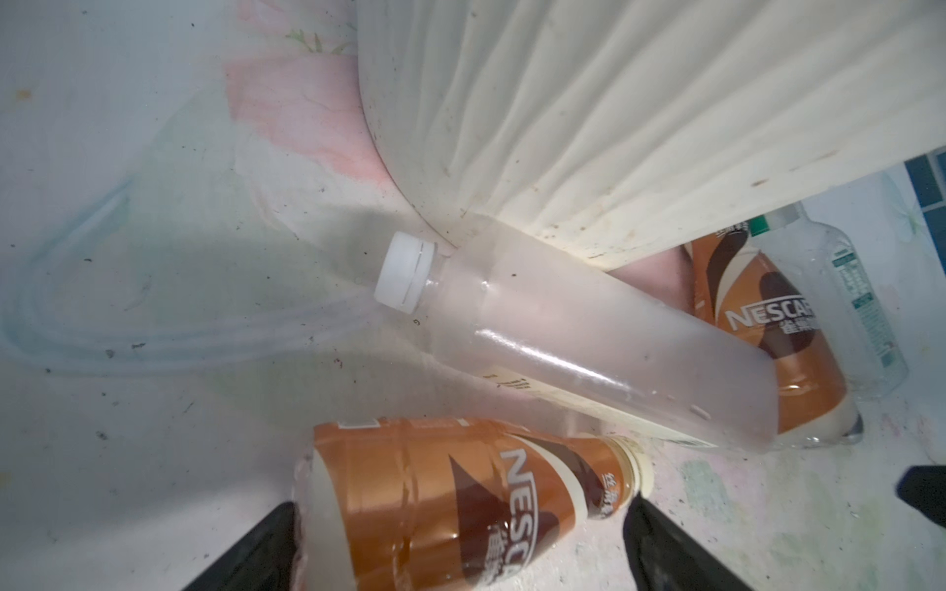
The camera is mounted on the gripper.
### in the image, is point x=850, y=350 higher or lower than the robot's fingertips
Higher.

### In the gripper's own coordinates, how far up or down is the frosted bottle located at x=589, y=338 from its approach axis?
2.1 centimeters up.

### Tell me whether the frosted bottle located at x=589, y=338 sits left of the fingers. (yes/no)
No.

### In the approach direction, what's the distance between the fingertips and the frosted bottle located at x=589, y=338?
About 5.8 centimeters.

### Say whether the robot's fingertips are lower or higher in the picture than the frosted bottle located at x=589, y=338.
Lower.

